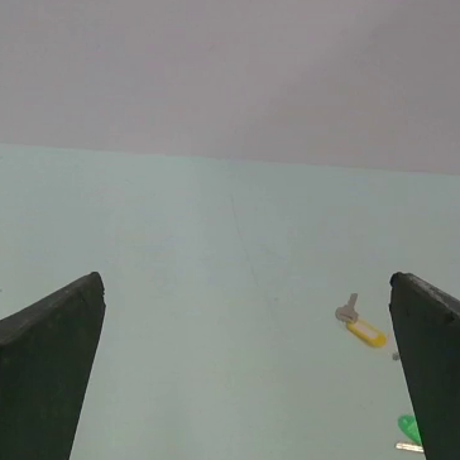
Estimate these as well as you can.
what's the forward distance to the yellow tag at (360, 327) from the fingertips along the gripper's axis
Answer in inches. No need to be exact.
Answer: 7in
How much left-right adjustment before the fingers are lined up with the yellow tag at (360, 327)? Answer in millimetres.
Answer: right by 127mm
